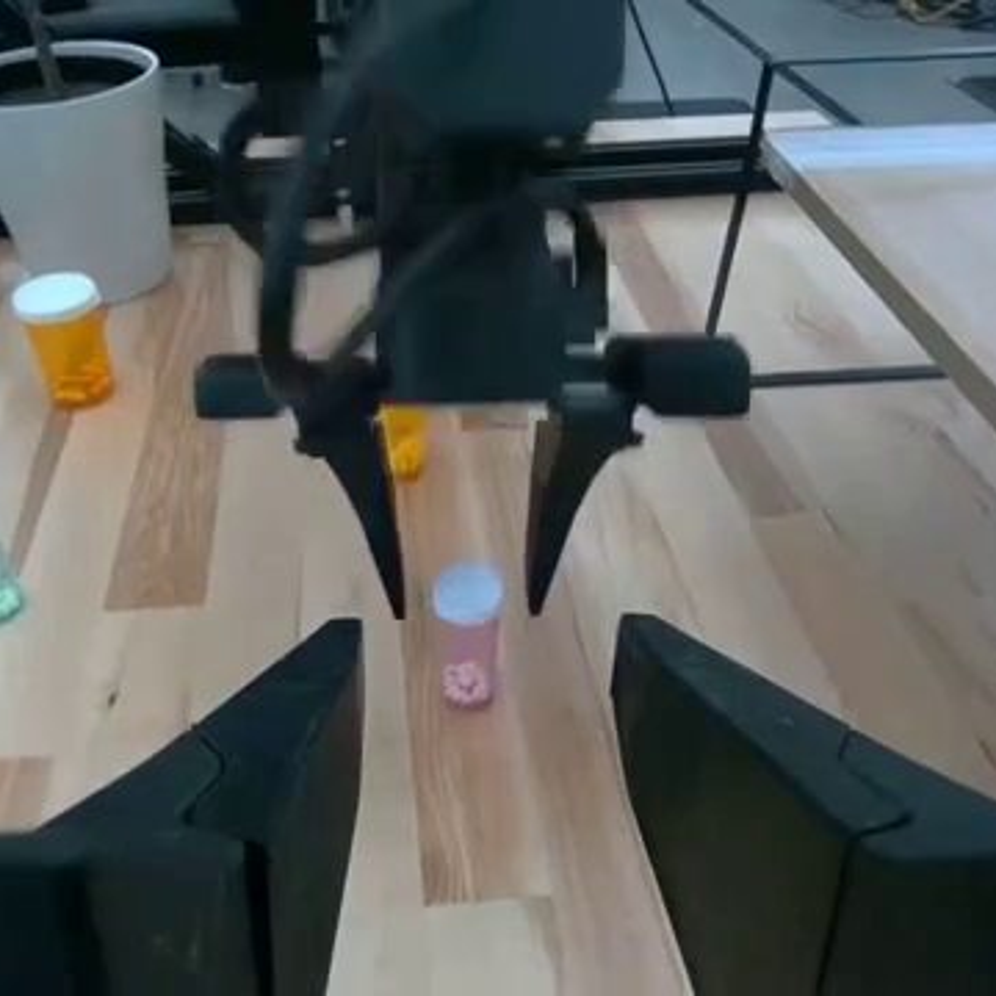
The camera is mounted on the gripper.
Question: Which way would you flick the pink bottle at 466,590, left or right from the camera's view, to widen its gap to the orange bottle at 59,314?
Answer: right

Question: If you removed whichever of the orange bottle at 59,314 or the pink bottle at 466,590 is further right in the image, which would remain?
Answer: the orange bottle

